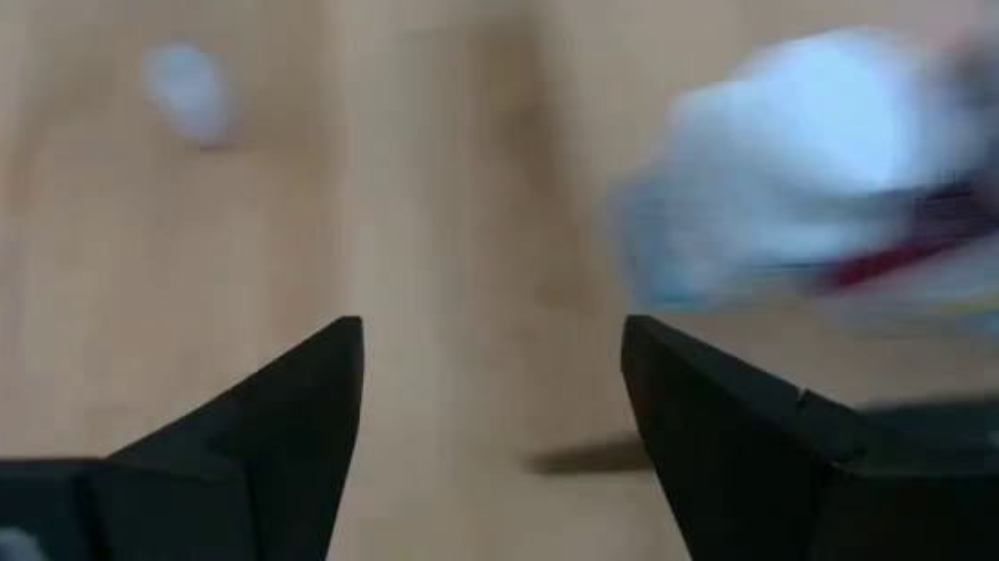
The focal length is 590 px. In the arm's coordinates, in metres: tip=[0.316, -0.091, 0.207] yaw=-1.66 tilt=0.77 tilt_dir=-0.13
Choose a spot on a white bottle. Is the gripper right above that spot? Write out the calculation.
White bottle: pixel (184, 73)
Where the gripper would land: (443, 437)
Offset right in the picture ≈ -0.142 m
Offset up in the picture ≈ 0.180 m
Picture right, in the arm's axes = (cos(yaw), sin(yaw)) = (cos(-1.66), sin(-1.66)) = (-0.089, -0.996)
Picture up, in the arm's axes = (-sin(yaw), cos(yaw)) = (0.996, -0.089)
Move = offset right * picture right + offset up * picture up = -0.142 * (-0.089, -0.996) + 0.180 * (0.996, -0.089) = (0.192, 0.125) m
Goal = tip + move = (0.316, -0.091) + (0.192, 0.125) = (0.508, 0.034) m
Length of the move = sqrt(0.192^2 + 0.125^2) = 0.229 m
Lined up (within 0.02 m)? 0.229 >= 0.02, so no
